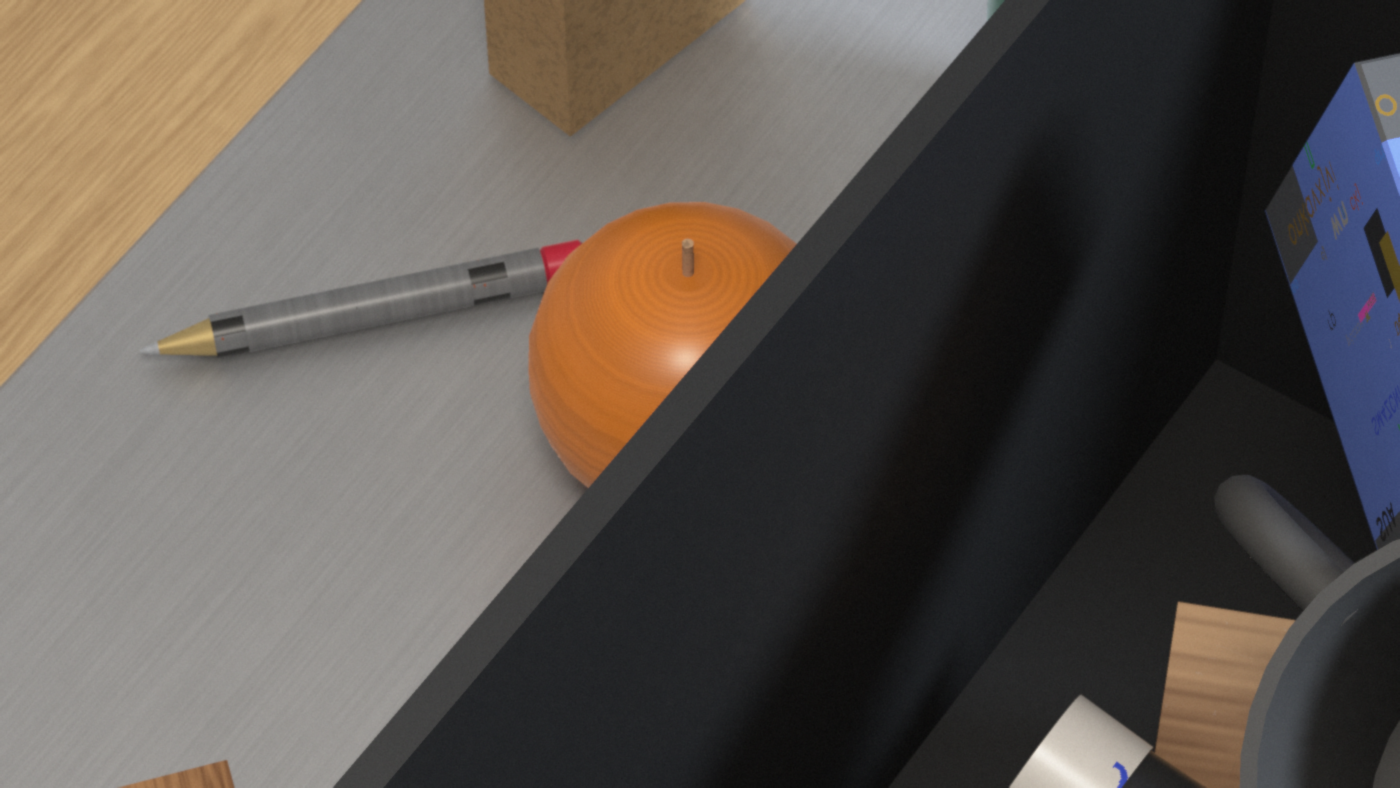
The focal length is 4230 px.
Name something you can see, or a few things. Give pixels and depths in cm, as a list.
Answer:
- pen [368, 304]: 96.9 cm

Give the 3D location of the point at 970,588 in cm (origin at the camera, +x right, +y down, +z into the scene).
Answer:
(5.6, 4.1, 88.1)

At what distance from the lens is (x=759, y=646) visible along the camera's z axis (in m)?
0.78

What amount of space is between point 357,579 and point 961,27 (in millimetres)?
212

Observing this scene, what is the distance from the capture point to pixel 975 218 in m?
0.77

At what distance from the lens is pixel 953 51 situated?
3.360ft

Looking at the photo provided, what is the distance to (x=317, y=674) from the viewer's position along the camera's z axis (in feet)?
3.02

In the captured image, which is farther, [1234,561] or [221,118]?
[221,118]

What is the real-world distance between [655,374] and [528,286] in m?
0.09

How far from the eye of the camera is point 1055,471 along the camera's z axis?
0.89 meters

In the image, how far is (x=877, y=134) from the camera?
1.01 metres

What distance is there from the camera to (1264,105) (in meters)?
0.89

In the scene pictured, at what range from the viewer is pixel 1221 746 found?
83.6 cm

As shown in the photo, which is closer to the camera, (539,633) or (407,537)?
(539,633)

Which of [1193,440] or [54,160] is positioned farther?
[54,160]

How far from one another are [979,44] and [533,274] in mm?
254

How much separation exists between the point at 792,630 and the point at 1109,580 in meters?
0.16

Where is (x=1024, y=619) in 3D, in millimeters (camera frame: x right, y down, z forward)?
(71, 49, 925)
